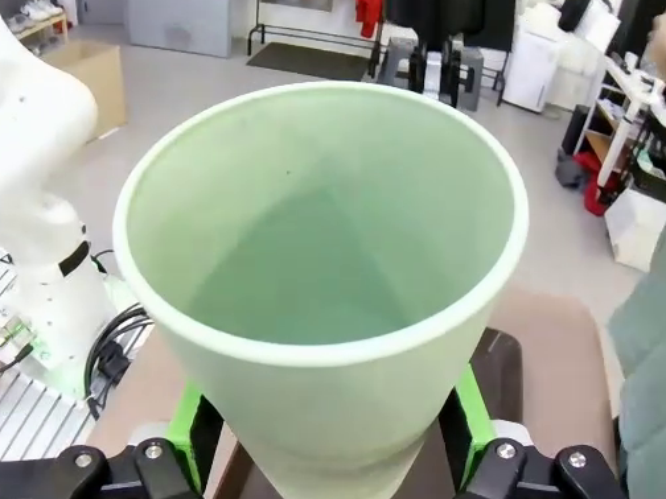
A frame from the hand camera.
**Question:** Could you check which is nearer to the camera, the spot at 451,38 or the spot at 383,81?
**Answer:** the spot at 451,38

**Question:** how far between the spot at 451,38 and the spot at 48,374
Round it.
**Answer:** 0.7 m

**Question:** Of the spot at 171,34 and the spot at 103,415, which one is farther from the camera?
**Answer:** the spot at 171,34

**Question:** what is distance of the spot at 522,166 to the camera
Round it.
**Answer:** 2.7 m

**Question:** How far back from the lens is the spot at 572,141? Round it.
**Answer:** 2.8 m

